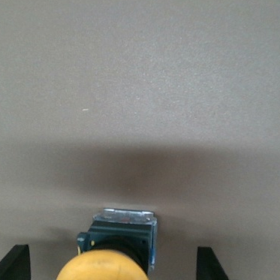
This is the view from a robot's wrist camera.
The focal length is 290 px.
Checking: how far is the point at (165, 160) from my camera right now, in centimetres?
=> 18.0
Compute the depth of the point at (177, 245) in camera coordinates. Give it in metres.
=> 0.181
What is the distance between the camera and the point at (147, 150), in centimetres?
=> 18.0
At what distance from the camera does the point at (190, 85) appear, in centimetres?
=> 17.7
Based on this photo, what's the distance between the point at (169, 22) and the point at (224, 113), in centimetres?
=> 6.4
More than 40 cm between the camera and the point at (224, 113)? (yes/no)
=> no
